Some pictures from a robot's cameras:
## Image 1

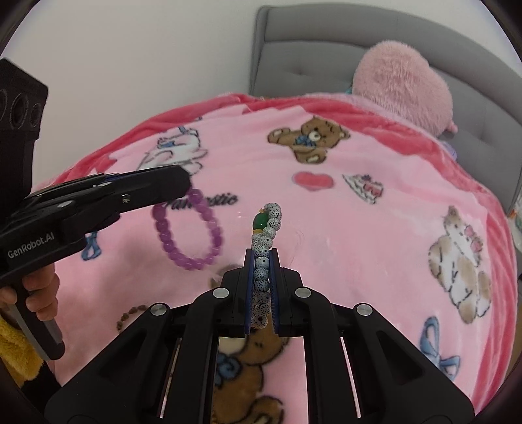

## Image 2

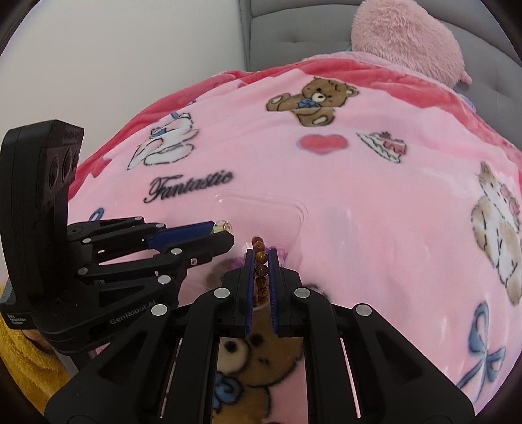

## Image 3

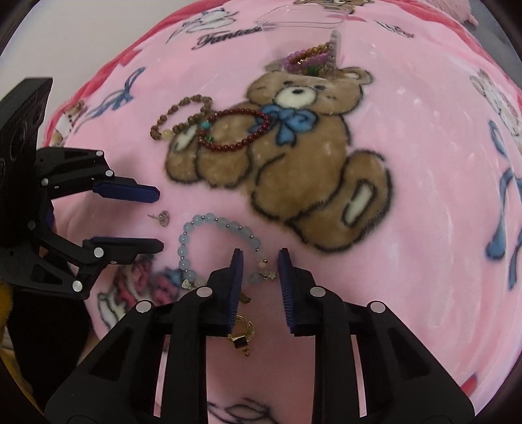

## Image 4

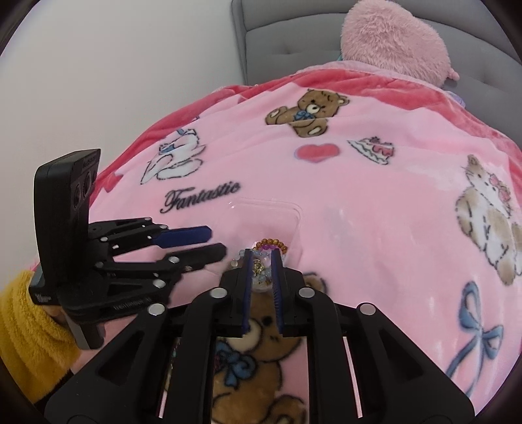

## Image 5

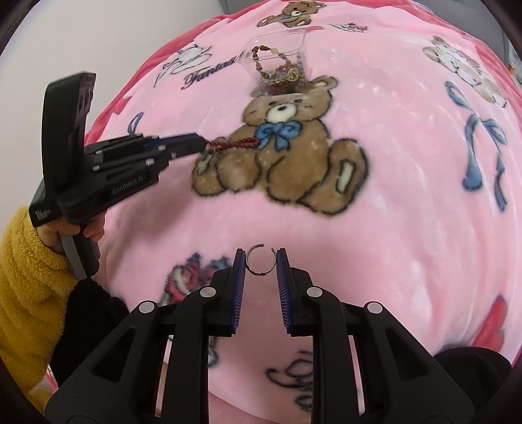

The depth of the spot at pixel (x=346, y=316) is 67 millimetres.
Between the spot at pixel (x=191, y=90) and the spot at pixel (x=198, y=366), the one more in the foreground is the spot at pixel (x=198, y=366).
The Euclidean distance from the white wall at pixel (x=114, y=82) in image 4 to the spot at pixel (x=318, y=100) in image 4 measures 822 millimetres.
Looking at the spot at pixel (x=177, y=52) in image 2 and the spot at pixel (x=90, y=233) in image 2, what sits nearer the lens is the spot at pixel (x=90, y=233) in image 2.
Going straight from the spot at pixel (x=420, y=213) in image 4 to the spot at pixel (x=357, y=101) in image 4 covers 348 millimetres.
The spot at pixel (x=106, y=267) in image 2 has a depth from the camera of 81 millimetres.
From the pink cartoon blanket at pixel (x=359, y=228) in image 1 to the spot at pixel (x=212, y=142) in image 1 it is 414 millimetres.
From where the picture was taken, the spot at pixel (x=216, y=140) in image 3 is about 167 millimetres away.
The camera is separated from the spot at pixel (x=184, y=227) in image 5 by 206 millimetres.
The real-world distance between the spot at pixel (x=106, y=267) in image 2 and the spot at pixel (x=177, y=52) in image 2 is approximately 983 millimetres.
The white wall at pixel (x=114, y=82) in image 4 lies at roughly 564 millimetres from the camera.
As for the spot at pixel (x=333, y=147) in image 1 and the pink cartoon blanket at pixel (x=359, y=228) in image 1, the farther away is the spot at pixel (x=333, y=147) in image 1.
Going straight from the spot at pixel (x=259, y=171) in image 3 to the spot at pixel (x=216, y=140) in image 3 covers 54 millimetres.
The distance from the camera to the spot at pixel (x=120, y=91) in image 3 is 284 millimetres.
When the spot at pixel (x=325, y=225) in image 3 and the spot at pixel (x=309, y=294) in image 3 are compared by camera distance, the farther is the spot at pixel (x=325, y=225) in image 3.
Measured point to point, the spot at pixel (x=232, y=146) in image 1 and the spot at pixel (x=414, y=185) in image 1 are 468 millimetres apart.
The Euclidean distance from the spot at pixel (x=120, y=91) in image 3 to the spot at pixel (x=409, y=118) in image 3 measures 470 millimetres.
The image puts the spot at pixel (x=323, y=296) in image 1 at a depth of 74 millimetres.
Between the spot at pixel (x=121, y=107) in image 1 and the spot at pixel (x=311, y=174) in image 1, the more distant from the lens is the spot at pixel (x=121, y=107) in image 1.
